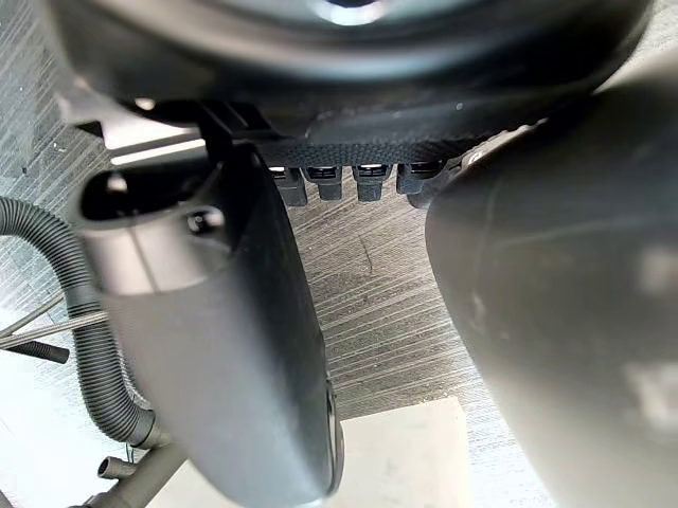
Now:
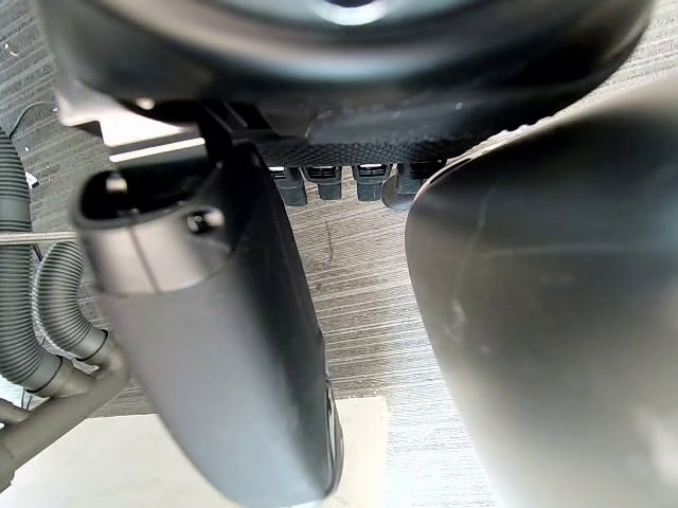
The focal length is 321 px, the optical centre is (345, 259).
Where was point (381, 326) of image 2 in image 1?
[437, 326]
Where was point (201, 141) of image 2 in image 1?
on the gripper
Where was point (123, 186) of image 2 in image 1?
on the gripper
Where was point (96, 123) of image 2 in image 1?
on the gripper
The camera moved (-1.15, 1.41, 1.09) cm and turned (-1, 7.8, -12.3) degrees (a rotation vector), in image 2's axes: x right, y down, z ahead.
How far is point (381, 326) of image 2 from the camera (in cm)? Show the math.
In image 1: (437, 326)
Lens distortion: small
With the camera's turn undone = (437, 326) rotated by (1, -7.8, 12.3) degrees = (376, 331)
Shift in x = 376 - 381 = -5 px, too small to triangulate
Estimated depth ≈ 73.4 cm
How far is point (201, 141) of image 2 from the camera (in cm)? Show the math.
In image 1: it moves with the camera, so can't triangulate
Estimated depth ≈ 5.3 cm
